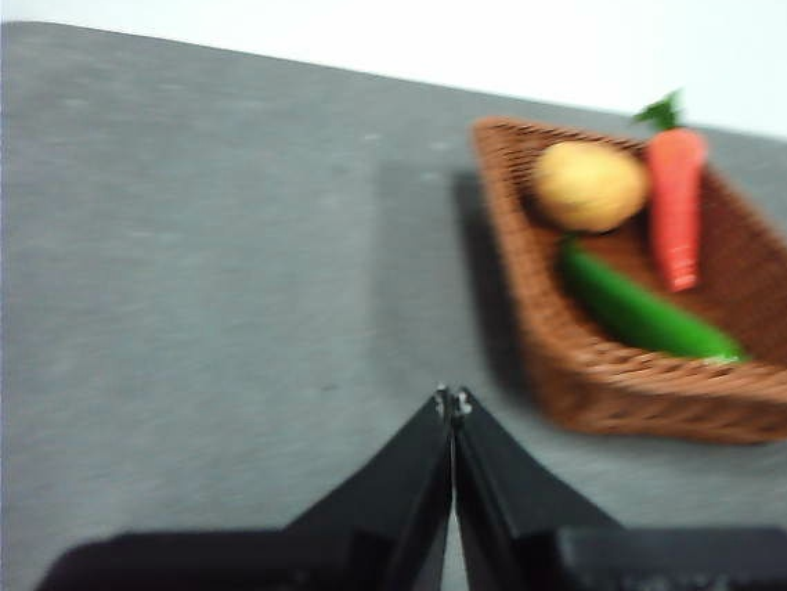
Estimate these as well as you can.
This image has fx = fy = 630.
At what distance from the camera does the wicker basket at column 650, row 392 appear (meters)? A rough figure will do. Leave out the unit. 0.25
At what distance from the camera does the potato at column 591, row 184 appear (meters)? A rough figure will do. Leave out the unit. 0.42
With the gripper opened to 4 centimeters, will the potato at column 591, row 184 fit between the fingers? no
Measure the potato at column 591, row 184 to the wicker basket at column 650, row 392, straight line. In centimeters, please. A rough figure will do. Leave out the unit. 20
